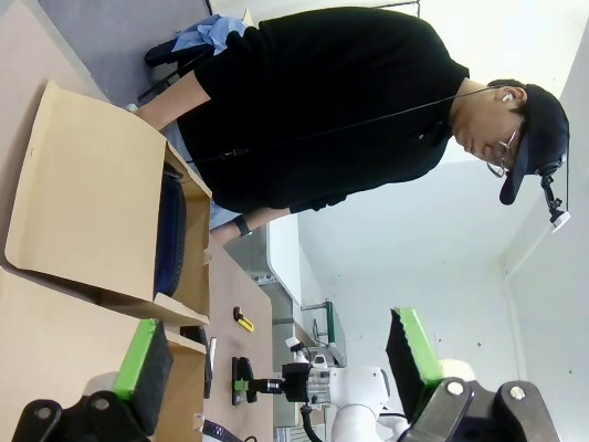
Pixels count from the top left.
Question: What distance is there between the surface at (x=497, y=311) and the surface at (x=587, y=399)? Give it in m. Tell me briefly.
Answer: approx 1.43 metres

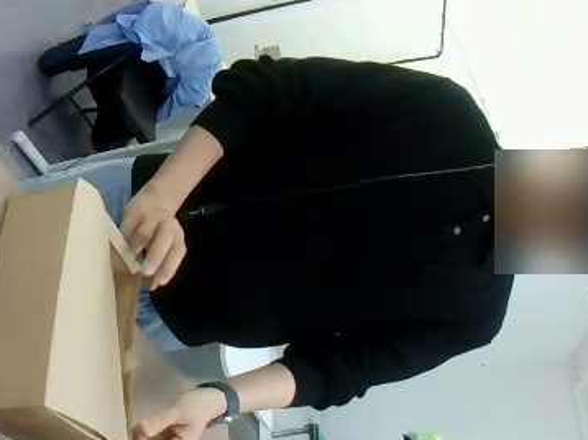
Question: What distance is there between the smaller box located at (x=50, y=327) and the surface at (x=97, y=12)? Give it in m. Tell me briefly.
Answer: approx 2.61 metres

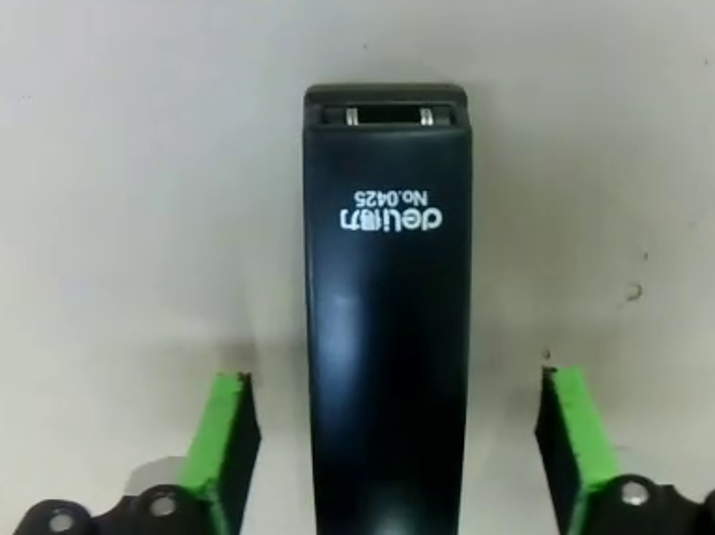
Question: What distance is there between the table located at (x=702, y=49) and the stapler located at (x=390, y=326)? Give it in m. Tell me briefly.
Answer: approx 0.09 metres

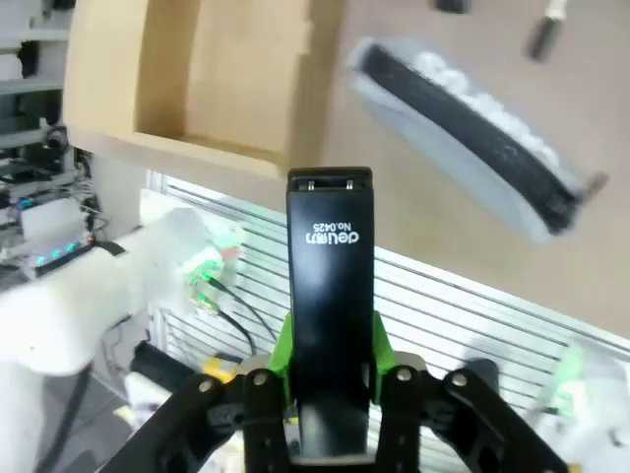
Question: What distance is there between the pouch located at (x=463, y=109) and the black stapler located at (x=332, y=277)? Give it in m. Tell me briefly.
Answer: approx 0.18 metres

